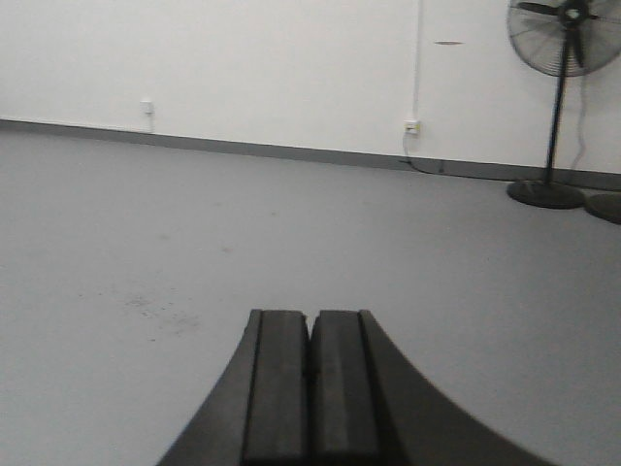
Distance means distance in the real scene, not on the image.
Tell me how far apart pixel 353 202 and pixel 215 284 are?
102.6 cm

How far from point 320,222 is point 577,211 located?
131.0 centimetres

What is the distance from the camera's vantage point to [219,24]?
321.2 cm

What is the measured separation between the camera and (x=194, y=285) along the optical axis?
6.052 ft

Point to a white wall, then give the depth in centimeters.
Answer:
[244,68], 326.7 centimeters

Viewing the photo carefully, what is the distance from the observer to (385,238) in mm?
2205

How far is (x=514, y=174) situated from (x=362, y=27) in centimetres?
126.0

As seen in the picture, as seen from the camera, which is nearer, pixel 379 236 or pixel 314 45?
pixel 379 236

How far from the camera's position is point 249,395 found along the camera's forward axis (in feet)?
0.34

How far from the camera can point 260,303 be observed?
1.69m

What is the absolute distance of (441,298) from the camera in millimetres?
1744

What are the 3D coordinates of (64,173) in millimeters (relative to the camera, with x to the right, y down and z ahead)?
(-1615, -300, 3179)

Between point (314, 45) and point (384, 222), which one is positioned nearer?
point (384, 222)

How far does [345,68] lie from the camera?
302.0 centimetres

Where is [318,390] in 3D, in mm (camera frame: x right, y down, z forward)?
(2, 38, 106)

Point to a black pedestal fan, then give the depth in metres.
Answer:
[558,108], 2.520 metres

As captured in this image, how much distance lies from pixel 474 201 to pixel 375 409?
265.4cm

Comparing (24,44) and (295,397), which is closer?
(295,397)

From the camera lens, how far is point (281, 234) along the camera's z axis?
225.3cm
